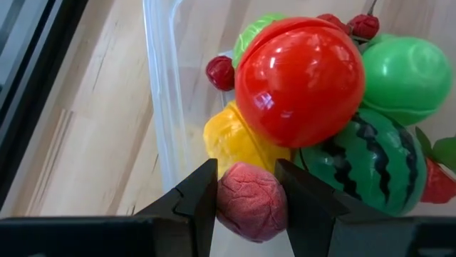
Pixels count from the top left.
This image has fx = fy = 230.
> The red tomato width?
Somewhere near 5.4 centimetres.
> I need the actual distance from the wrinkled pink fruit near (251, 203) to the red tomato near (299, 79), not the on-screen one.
Around 5.0 centimetres, point to point.
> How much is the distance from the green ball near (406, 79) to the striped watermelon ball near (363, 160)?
The distance is about 4.9 centimetres.
